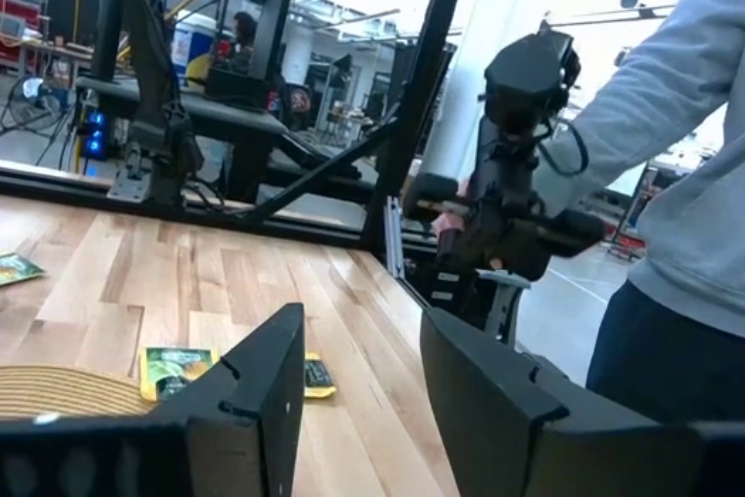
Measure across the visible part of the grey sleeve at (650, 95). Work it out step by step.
Real span ≈ 9.5 cm
Opposite edges: (621, 67), (689, 131)
Span in pixels = √((689 - 621)² + (131 - 67)²) = 93 px
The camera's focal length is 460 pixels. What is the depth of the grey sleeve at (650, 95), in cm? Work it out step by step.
Distance from the camera = focal length × real span / span in pixels = 460 × 9.5 / 93 = 47.0 cm
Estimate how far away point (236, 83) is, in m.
1.260
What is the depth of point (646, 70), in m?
0.470
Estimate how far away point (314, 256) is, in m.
0.745
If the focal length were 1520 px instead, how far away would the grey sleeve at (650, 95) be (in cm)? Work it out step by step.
Distance from the camera = focal length × real span / span in pixels = 1520 × 9.5 / 93 = 155.3 cm
